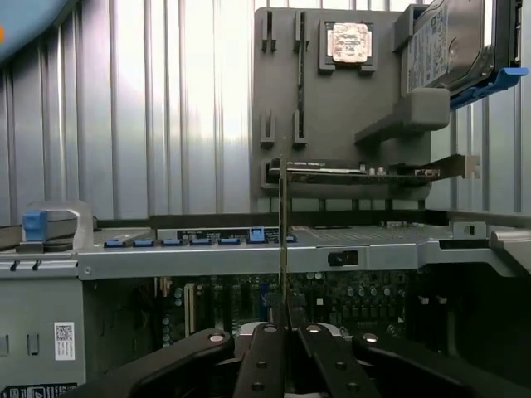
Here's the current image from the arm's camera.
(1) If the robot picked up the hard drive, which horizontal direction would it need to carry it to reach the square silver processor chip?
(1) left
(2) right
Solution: (1) left
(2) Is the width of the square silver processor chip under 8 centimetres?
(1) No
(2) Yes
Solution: (2) Yes
